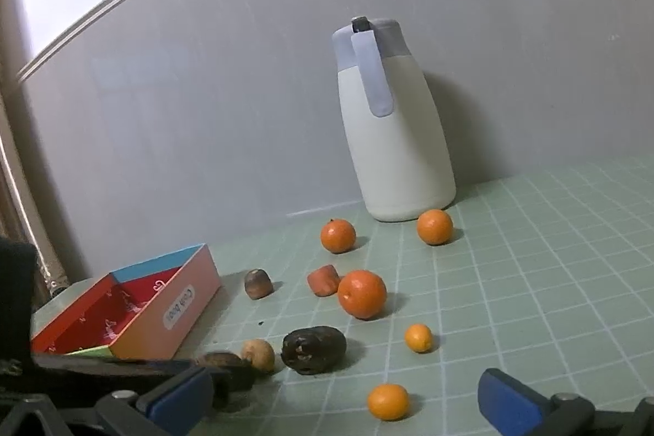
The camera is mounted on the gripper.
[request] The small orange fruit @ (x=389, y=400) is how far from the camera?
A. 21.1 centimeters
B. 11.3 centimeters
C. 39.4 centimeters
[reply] A.
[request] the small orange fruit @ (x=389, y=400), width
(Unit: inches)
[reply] 0.9 inches
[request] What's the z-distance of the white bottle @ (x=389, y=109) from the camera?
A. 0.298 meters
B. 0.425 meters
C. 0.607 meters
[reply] B.
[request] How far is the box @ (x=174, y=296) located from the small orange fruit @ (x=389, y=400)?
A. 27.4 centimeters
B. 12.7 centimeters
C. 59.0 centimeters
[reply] A.
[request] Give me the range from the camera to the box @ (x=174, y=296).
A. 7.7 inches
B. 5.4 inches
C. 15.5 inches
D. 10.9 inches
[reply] C.
